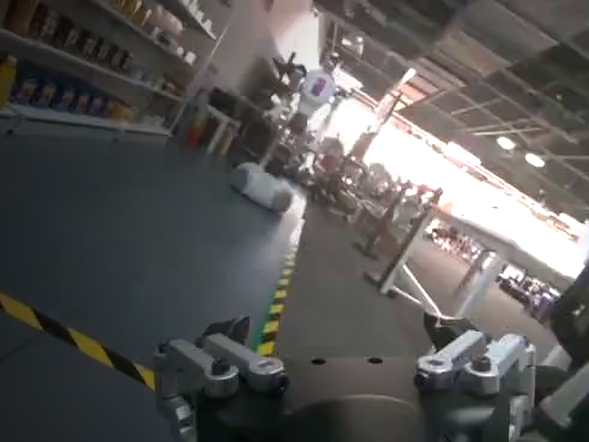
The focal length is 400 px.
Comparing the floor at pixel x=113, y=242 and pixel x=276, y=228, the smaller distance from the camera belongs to the floor at pixel x=113, y=242.
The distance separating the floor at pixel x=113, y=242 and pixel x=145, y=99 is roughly 2.56 m.
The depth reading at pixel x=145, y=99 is 3.73 m.
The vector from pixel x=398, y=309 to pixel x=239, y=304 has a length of 1.72 m.
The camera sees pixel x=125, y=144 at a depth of 3.26 m.
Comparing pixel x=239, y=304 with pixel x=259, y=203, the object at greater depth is pixel x=259, y=203.
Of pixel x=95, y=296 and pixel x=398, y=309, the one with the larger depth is pixel x=398, y=309.
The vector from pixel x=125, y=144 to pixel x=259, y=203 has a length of 1.26 m.
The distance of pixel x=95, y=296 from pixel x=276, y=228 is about 2.21 m.
